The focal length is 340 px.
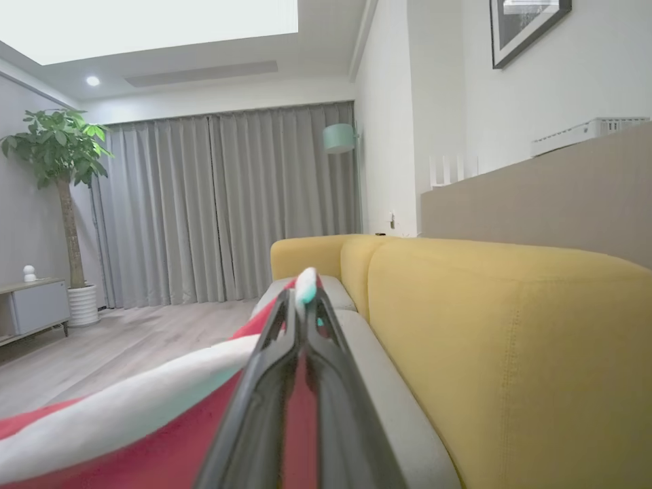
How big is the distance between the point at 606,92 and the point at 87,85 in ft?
13.35

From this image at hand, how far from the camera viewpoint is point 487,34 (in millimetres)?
1584

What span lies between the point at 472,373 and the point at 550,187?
536 mm

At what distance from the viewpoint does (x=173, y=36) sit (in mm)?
2646

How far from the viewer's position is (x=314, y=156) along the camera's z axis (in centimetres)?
369.1

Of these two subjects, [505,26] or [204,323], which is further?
[204,323]

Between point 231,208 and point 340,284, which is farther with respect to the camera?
point 231,208

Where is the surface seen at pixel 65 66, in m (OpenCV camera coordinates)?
(-2.318, -1.594, 2.876)

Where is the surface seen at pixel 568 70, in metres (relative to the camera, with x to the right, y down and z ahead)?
(0.757, -0.543, 1.127)

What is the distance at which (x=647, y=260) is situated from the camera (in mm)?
602

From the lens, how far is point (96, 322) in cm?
294.9

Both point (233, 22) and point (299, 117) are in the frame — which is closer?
point (233, 22)

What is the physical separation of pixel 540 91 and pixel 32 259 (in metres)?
3.61

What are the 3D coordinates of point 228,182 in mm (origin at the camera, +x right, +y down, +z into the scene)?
(-1060, -672, 3635)

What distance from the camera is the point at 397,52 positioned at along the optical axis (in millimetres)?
1981

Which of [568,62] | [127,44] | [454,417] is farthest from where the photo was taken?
[127,44]

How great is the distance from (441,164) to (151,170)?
3076 millimetres

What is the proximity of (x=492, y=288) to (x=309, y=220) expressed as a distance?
319.9cm

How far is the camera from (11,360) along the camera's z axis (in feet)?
6.64

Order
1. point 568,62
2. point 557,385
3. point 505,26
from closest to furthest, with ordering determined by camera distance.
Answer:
point 557,385 < point 568,62 < point 505,26

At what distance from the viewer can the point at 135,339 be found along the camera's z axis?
2.43 meters

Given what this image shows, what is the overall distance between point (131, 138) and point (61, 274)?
1.60m

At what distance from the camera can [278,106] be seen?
141.21 inches
